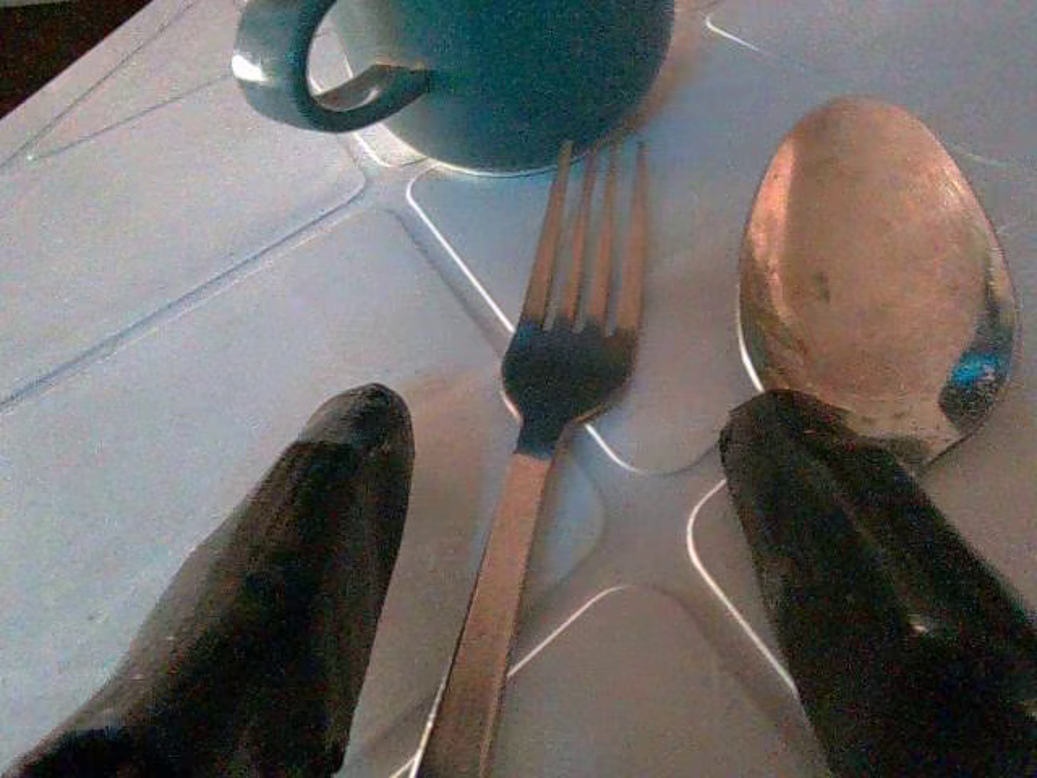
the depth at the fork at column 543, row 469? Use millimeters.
102
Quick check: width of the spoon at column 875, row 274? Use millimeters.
45
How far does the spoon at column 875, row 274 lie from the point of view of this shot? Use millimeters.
103
